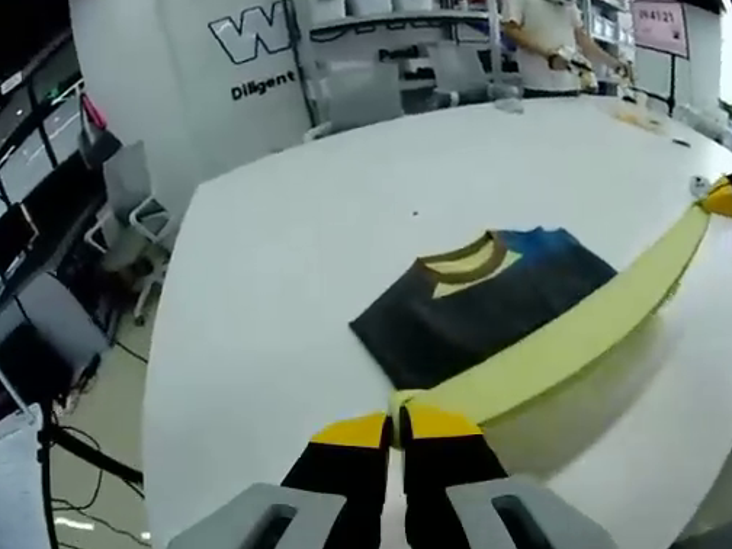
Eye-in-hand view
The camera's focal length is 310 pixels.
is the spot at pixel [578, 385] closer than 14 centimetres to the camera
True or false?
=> False.
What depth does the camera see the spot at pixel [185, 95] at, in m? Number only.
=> 1.805
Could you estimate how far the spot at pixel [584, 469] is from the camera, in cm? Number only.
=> 17.8
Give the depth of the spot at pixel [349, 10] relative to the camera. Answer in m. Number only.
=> 1.555
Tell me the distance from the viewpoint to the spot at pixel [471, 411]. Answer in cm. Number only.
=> 11.6
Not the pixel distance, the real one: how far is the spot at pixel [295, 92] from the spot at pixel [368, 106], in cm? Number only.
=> 88.8
